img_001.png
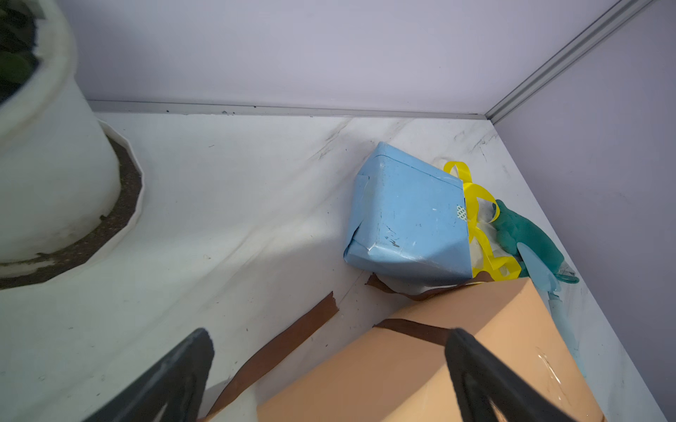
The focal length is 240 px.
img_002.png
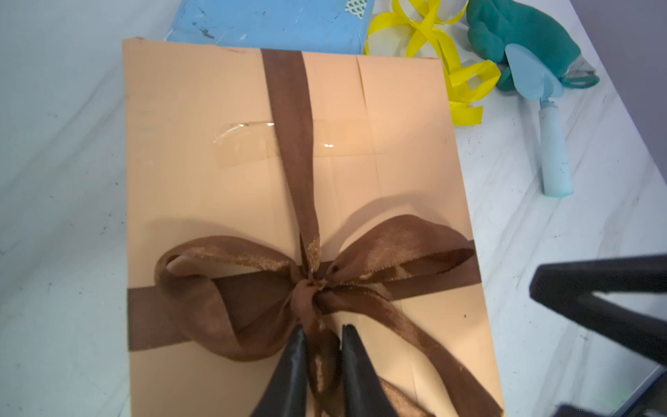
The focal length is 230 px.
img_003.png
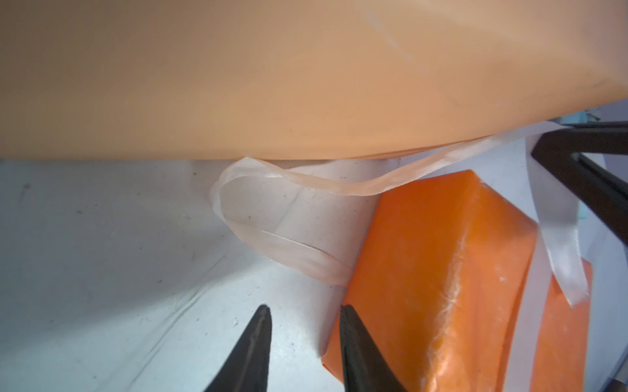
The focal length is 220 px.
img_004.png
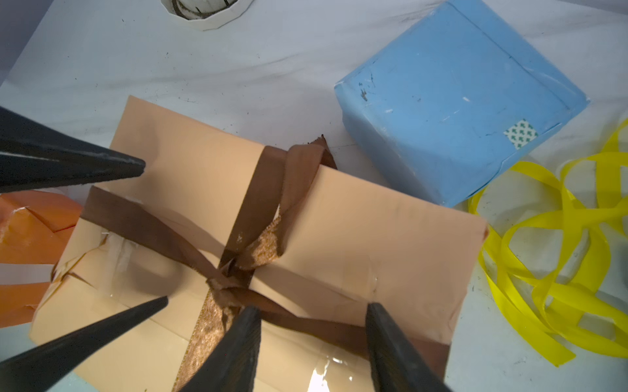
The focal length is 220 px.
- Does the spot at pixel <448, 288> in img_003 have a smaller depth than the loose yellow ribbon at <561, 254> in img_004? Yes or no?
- yes
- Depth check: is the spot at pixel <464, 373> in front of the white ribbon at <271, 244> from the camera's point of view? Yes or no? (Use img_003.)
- yes
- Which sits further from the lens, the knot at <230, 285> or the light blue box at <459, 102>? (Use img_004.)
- the light blue box
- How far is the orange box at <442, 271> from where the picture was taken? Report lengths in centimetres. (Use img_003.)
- approx. 11.0cm
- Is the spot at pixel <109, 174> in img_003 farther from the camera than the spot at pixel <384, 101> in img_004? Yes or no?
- no
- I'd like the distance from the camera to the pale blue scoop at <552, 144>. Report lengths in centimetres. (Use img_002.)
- approx. 28.2cm
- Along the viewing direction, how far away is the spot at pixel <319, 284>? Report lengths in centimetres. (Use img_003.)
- approx. 16.3cm
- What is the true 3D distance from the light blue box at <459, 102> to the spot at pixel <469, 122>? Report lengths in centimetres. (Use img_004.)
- approx. 1.7cm
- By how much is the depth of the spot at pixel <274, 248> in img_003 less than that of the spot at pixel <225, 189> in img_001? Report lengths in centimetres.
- 12.8cm
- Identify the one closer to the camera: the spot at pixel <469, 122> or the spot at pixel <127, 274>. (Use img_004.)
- the spot at pixel <127, 274>
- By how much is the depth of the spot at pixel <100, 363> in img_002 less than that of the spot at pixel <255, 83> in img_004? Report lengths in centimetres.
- 10.6cm
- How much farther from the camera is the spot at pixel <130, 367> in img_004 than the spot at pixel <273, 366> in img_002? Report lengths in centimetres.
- 2.9cm
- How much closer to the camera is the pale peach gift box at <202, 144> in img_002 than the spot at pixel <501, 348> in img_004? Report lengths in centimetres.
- 10.6cm
